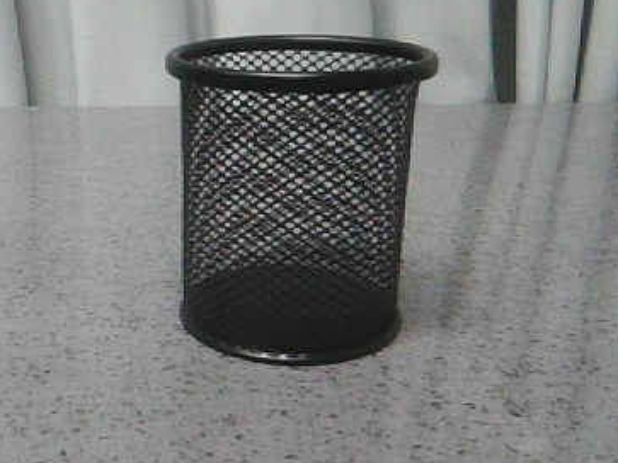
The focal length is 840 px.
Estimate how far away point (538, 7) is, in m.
0.66
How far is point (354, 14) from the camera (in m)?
0.64
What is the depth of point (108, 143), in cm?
68.4
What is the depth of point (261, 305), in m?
0.28
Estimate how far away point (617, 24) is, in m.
0.67
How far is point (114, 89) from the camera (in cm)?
66.9
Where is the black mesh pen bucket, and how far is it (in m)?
(297, 210), 0.260 m
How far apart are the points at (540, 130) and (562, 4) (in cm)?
9.8
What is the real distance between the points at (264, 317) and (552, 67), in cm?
51.9
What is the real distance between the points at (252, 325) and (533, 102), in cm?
51.1
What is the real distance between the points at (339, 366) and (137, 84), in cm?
44.6
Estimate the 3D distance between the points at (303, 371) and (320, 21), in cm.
43.9
